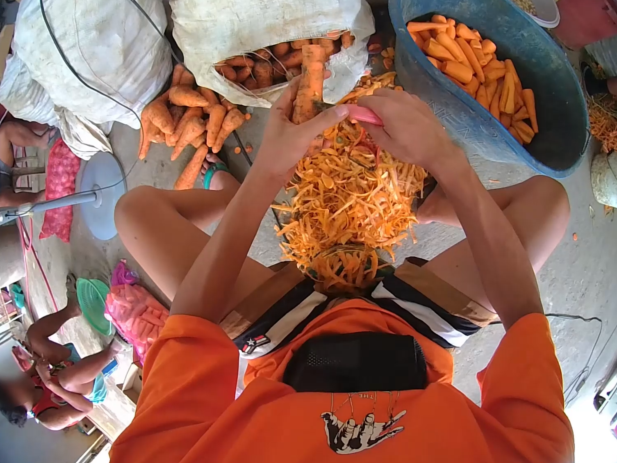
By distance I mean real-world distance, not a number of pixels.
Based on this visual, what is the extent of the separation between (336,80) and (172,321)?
70.3 cm

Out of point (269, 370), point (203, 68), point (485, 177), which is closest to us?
point (269, 370)

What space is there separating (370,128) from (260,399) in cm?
36.0

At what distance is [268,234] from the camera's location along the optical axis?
82.8 cm

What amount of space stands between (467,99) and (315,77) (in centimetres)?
37.8

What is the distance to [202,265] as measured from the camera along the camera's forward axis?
0.993 ft

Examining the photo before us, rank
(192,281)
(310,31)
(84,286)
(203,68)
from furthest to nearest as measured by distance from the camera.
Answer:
1. (84,286)
2. (203,68)
3. (310,31)
4. (192,281)

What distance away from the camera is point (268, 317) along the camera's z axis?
390 millimetres

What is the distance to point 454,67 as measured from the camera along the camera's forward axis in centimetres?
55.7

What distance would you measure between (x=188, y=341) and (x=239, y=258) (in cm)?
13.0

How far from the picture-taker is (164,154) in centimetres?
83.4

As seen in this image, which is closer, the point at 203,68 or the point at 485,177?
the point at 203,68

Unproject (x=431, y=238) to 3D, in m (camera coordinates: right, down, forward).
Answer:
(0.403, 0.023, 0.764)

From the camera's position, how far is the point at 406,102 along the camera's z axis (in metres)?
0.270

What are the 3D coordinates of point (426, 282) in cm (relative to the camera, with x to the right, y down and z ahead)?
(19.9, 8.6, 39.0)

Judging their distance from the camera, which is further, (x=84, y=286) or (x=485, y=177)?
(x=84, y=286)

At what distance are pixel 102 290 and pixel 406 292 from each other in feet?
4.356

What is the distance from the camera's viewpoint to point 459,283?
0.340 metres

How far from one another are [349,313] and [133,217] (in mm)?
360

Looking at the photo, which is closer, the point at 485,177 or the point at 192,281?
the point at 192,281

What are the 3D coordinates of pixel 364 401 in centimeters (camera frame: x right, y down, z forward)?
(6.0, 18.2, 22.3)

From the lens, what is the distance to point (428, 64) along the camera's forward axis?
1.343 feet

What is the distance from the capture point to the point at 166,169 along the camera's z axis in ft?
2.754
